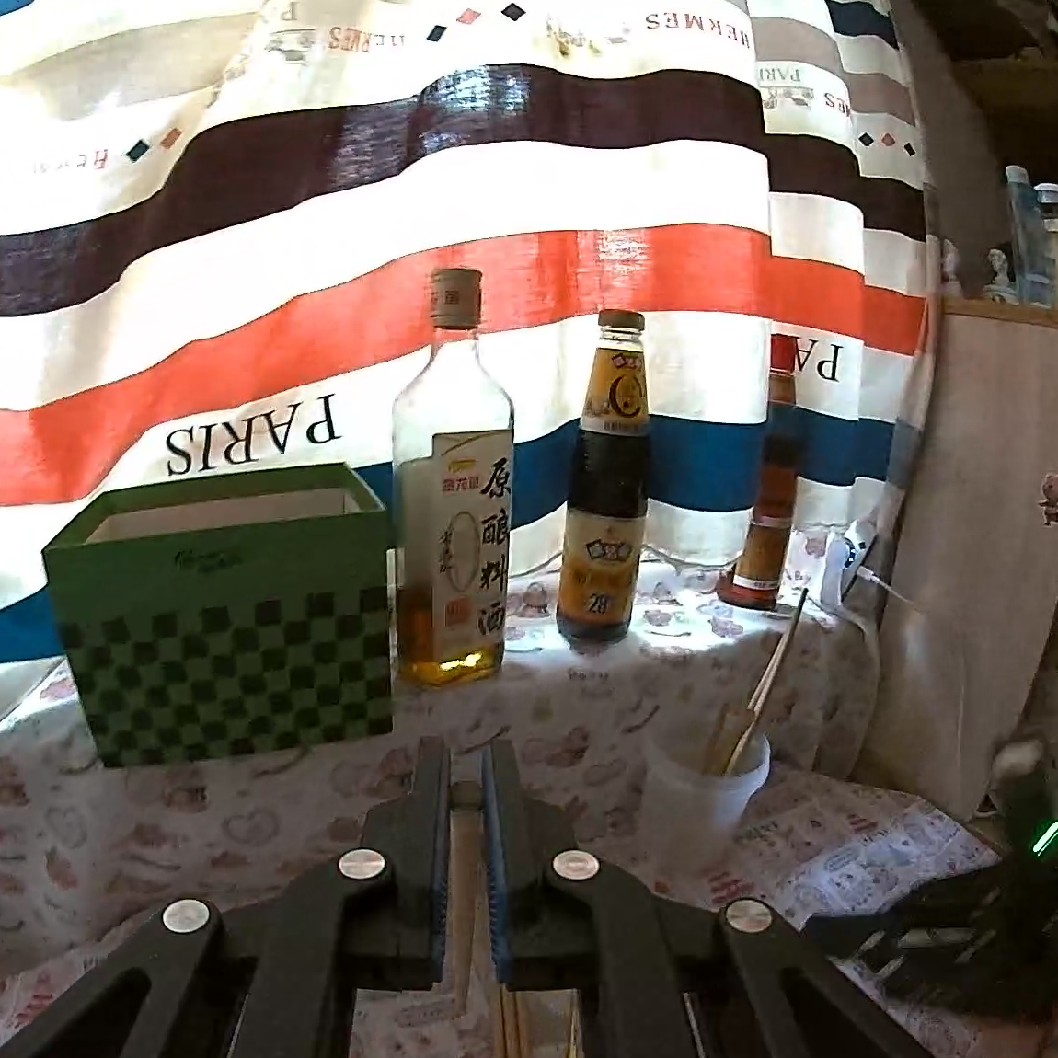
**Question:** If a level laser beam moves upward across the image from its bottom, which of the cooking wine bottle at pixel (454,510) or the white plastic cup at pixel (702,804) does it cross first?
**Answer:** the white plastic cup

**Question:** In which direction, leftward or rightward from the camera, would a sideways sweep of the white plastic cup at pixel (702,804) bring it into contact with the cooking wine bottle at pixel (454,510)?
**Answer:** leftward

**Question:** If you listed the objects in the order a Hebrew reader scans a line, which comes last, the cooking wine bottle at pixel (454,510) or the white plastic cup at pixel (702,804)?
**Answer:** the cooking wine bottle

**Question:** Which one, the dark sauce bottle at pixel (607,491) or the red-capped bottle at pixel (769,510), is not the leftmost of the two?
**Answer:** the red-capped bottle

